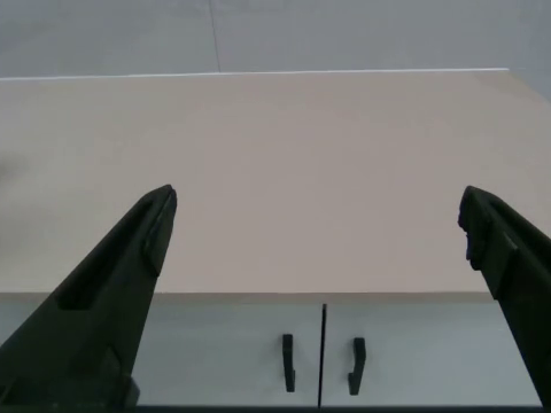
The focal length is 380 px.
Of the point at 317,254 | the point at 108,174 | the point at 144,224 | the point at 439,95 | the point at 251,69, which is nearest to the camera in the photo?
the point at 144,224

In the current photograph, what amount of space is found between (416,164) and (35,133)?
548mm

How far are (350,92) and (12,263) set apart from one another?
52.4 cm

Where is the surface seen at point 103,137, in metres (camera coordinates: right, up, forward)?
(-0.248, 0.101, 0.555)

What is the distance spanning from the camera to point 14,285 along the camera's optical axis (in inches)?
14.46

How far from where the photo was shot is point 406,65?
79.8 centimetres

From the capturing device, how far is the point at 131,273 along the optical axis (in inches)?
3.52

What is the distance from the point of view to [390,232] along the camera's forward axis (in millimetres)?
394

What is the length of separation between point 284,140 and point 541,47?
0.648 meters

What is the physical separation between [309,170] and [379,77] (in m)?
0.310

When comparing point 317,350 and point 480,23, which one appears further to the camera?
point 480,23

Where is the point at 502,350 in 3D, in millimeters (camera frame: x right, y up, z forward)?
(251, -160, 401)

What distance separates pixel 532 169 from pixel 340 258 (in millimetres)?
297

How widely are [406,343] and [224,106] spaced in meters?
0.436

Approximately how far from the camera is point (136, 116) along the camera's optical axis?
1.950 ft

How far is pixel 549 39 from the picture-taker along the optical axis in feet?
2.466

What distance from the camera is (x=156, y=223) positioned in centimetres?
10.5

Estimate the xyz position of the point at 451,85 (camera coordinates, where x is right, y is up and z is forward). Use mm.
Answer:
(311, 214, 644)

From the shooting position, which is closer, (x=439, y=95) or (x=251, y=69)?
(x=439, y=95)

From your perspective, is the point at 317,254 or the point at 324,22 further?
the point at 324,22

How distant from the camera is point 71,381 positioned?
2.52 inches

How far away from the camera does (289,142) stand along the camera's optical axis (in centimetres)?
52.4

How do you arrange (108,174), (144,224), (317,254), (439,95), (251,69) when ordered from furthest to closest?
(251,69) → (439,95) → (108,174) → (317,254) → (144,224)
